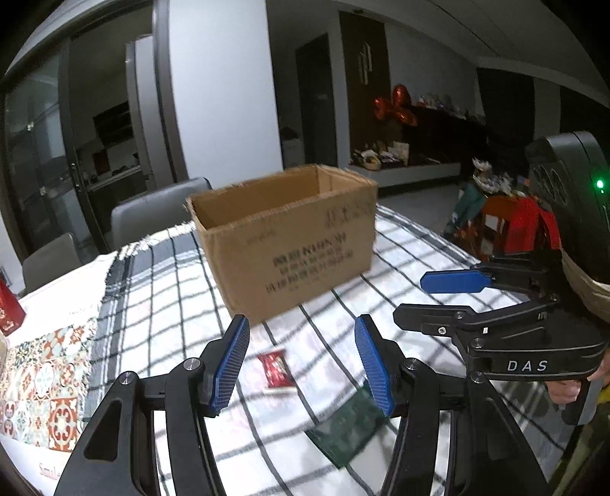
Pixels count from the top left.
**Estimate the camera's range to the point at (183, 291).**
Measured from the camera, the point at (183, 291) is 14.9 in away.

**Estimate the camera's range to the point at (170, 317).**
Measured from the camera, the point at (170, 317) is 12.9 in away.

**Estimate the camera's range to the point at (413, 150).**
Measured from the camera, the point at (413, 150) is 101.3 in away.

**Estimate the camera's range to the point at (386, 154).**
Measured from the camera, the point at (386, 154) is 95.1 in away.

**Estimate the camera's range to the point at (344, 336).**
Measured from the camera, the point at (344, 336) is 11.2 in away.

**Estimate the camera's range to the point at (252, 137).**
Measured from the camera, the point at (252, 137) is 50.3 in away.

